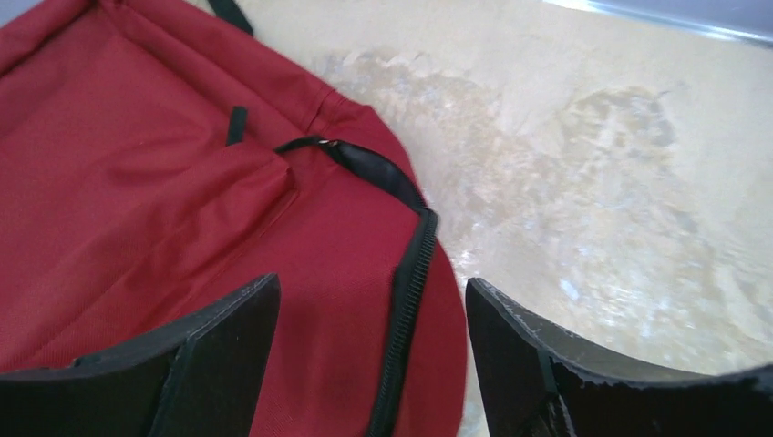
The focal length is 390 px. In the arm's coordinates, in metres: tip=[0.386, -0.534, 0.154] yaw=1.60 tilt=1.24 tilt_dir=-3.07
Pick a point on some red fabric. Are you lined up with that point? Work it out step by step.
Red fabric: pixel (151, 216)
Spot straight below the gripper: (402, 329)
Error right in the image ~ -0.147 m
Error up in the image ~ 0.059 m
Image right, in the arm's axes = (cos(yaw), sin(yaw)) = (cos(1.60), sin(1.60)) = (-0.029, 1.000)
Image up, in the arm's axes = (-sin(yaw), cos(yaw)) = (-1.000, -0.029)
Move = error right * image right + error up * image up = -0.147 * (-0.029, 1.000) + 0.059 * (-1.000, -0.029) = (-0.055, -0.149) m
Target = tip + move = (0.386, -0.534) + (-0.055, -0.149) = (0.331, -0.683) m
Length of the move = sqrt((-0.055)**2 + (-0.149)**2) = 0.159 m
Lined up (within 0.02 m)? 0.159 >= 0.02, so no
